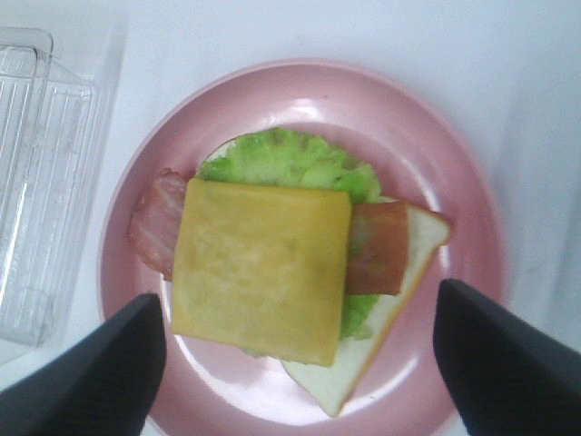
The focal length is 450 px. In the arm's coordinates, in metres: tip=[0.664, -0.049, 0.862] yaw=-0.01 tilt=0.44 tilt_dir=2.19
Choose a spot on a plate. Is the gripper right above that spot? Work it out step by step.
Plate: at (219, 391)
Going straight down, the gripper lands at: (339, 267)
Gap right in the image ≈ -0.070 m
Gap up in the image ≈ -0.075 m
Image right, in the arm's axes = (cos(yaw), sin(yaw)) = (cos(-0.01), sin(-0.01)) = (1.000, -0.010)
Image up, in the arm's axes = (-sin(yaw), cos(yaw)) = (0.010, 1.000)
Move = gap right × image right + gap up × image up = -0.070 × (1.000, -0.010) + (-0.075) × (0.010, 1.000) = (-0.071, -0.074) m
New position = tip + move = (0.664, -0.049) + (-0.071, -0.074) = (0.593, -0.123) m
Distance to move = √((-0.071)² + (-0.074)²) = 0.103 m
Lined up (within 0.02 m)? 0.103 ≥ 0.02, so no
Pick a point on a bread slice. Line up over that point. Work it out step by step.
Bread slice: at (331, 383)
Going straight down, the gripper lands at: (339, 267)
Gap right in the image ≈ -0.005 m
Gap up in the image ≈ -0.058 m
Image right, in the arm's axes = (cos(yaw), sin(yaw)) = (cos(-0.01), sin(-0.01)) = (1.000, -0.010)
Image up, in the arm's axes = (-sin(yaw), cos(yaw)) = (0.010, 1.000)
Move = gap right × image right + gap up × image up = -0.005 × (1.000, -0.010) + (-0.058) × (0.010, 1.000) = (-0.006, -0.058) m
New position = tip + move = (0.664, -0.049) + (-0.006, -0.058) = (0.658, -0.107) m
Distance to move = √((-0.006)² + (-0.058)²) = 0.058 m
Lined up already (within 0.02 m)? 0.058 ≥ 0.02, so no
